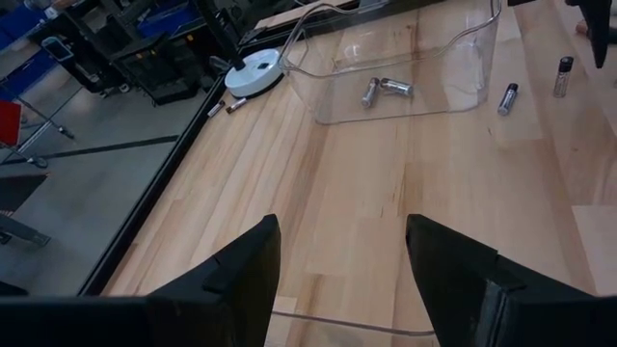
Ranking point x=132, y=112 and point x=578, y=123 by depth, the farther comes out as point x=132, y=112.
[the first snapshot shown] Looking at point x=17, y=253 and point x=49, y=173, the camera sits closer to point x=17, y=253.
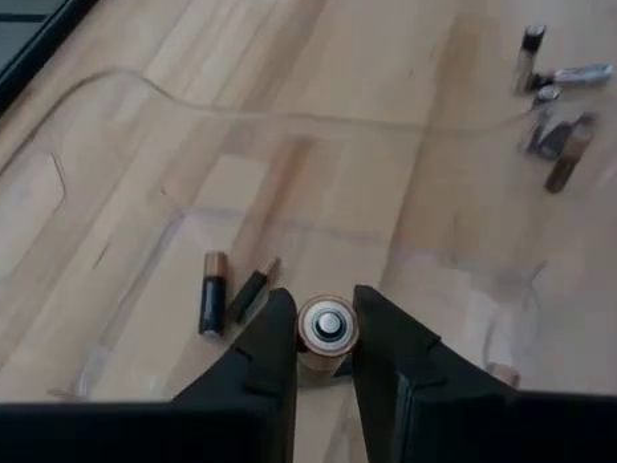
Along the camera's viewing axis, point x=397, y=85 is 32 centimetres out.
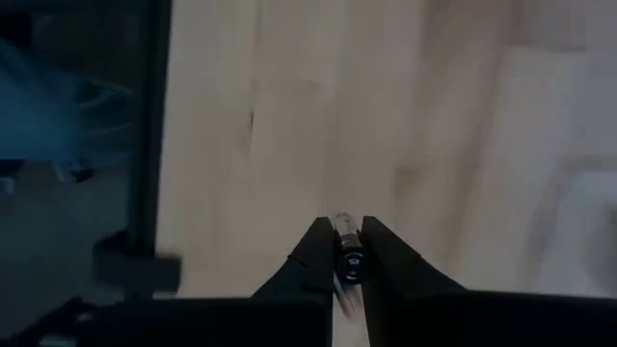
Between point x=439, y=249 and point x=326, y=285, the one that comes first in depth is point x=326, y=285.
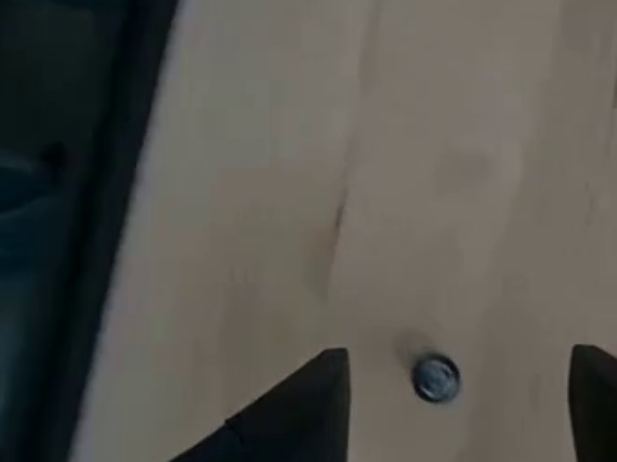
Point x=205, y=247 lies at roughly 17 centimetres from the camera.
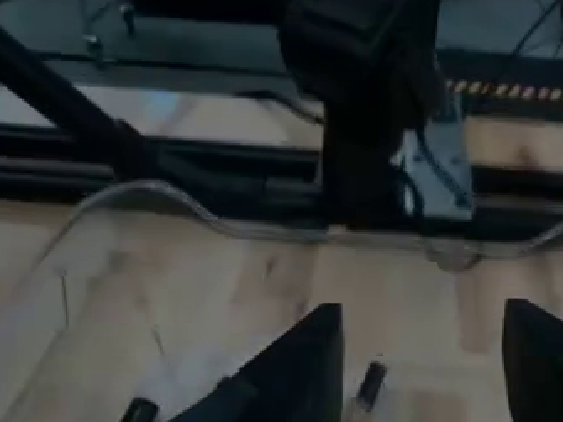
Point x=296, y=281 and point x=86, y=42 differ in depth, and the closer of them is point x=296, y=281.
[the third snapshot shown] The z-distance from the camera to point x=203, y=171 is 20 centimetres.
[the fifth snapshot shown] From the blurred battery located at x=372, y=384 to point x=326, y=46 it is 19 centimetres.
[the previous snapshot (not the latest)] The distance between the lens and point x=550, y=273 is 16 centimetres.
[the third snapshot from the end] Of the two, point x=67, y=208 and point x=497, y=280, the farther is point x=67, y=208.
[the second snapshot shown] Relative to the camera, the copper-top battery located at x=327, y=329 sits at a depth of 9 centimetres.
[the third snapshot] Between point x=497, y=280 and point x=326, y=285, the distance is 19 centimetres.
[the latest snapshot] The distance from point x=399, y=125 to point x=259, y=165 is 14 centimetres.
